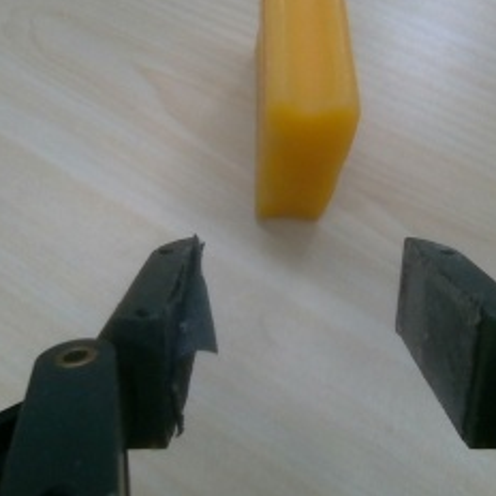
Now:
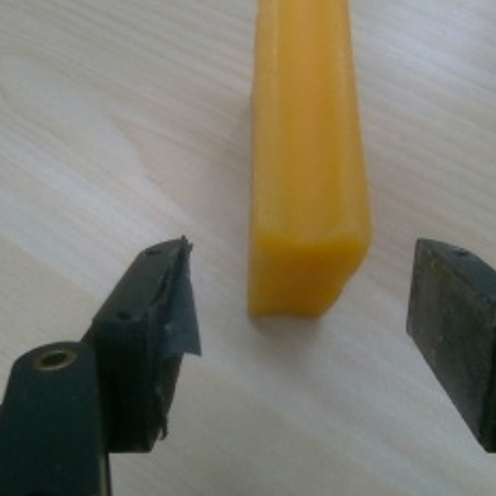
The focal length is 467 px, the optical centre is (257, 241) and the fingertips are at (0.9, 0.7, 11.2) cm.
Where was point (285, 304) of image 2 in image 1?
[289, 200]
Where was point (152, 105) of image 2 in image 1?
[169, 56]
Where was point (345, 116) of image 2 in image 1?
[340, 24]
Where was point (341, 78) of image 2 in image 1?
out of view
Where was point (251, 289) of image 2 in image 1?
[259, 191]
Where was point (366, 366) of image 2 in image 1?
[362, 262]
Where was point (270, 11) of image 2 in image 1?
out of view
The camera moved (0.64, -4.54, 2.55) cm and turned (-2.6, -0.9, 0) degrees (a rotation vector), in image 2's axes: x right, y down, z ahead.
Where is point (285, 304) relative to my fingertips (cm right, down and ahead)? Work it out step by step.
In image 1: (289, 200)
Lens distortion: small
Corrected for the turn = (289, 200) rotated by (2.6, 0.9, 0) degrees = (297, 178)
Parallax in y = 178 - 304 = -126 px
Pixels from centre = 178 - 241 = -63 px
Depth = (focal length · move down - pixels from centre · move ahead) / parallax = (467 · (-4.54) - (-63) · 2.55) / (-126) = (-2120.18 - (-160.65)) / (-126) = -1959.53 / (-126) = 15.6 cm
Right of the camera = (x - centre x) · depth / focal length = (285 - 257) · 15.6 / 467 = 0.9 cm
Down from the camera = (y - centre y) · depth / focal length = (304 - 241) · 15.6 / 467 = 2.1 cm
Offset = (right, down, depth) - fingertips = (0.9, 2.1, 15.6) - (0.9, 0.7, 11.2) = (0.0, 1.4, 4.4) cm
Would the fingertips close on that exact spot? no
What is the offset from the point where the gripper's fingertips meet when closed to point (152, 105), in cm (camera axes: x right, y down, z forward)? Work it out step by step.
In image 1: (169, 56)
Lens distortion: small
Corrected for the turn = (169, 56) rotated by (2.6, 0.9, 0) degrees = (175, 32)
Parallax in y = 32 - 105 = -73 px
Pixels from centre = 32 - 241 = -209 px
Depth = (focal length · move down - pixels from centre · move ahead) / parallax = (467 · (-4.54) - (-209) · 2.55) / (-73) = (-2120.18 - (-532.95)) / (-73) = -1587.23 / (-73) = 21.7 cm
Right of the camera = (x - centre x) · depth / focal length = (152 - 257) · 21.7 / 467 = -4.9 cm
Down from the camera = (y - centre y) · depth / focal length = (105 - 241) · 21.7 / 467 = -6.3 cm
Offset = (right, down, depth) - fingertips = (-4.9, -6.3, 21.7) - (0.9, 0.7, 11.2) = (-5.8, -7.0, 10.5) cm
Would the fingertips close on that exact spot? no
